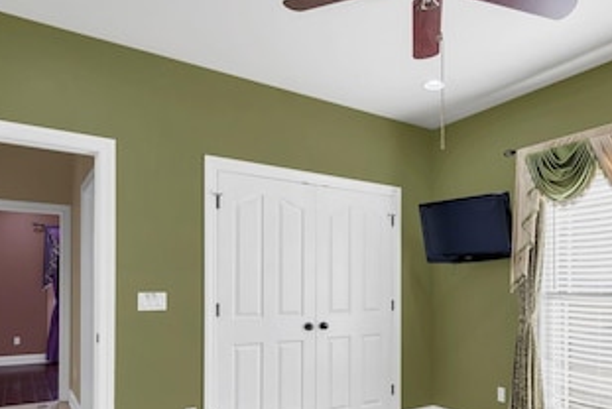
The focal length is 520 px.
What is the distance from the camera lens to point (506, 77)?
3889 mm

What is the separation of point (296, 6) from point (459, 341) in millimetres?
3251

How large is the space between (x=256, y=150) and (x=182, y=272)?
110 cm

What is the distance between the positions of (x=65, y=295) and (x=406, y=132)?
3.85m

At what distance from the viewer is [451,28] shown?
3.24 m

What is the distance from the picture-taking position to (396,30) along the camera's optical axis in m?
3.29

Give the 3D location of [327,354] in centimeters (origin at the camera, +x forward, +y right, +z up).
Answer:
(426, 20, -128)

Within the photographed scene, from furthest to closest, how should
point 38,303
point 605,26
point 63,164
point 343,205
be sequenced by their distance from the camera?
point 38,303, point 63,164, point 343,205, point 605,26

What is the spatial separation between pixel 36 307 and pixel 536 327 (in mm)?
8160

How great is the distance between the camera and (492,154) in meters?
4.32

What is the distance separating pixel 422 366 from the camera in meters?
4.67

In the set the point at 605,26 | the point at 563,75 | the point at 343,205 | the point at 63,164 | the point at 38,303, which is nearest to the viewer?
the point at 605,26

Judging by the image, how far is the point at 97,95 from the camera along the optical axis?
3.70 m

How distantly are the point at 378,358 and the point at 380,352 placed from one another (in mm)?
57

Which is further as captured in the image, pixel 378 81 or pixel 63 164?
pixel 63 164

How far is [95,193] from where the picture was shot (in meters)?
3.63

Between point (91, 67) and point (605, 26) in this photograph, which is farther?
point (91, 67)

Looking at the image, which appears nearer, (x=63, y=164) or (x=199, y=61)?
(x=199, y=61)

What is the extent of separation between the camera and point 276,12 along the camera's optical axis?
322 centimetres

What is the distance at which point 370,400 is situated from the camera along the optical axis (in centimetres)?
437

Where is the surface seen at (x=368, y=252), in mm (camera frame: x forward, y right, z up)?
(4602, 595, -451)

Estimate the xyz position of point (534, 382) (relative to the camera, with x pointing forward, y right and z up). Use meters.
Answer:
(3.52, 1.73, -1.34)

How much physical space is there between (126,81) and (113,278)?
130cm
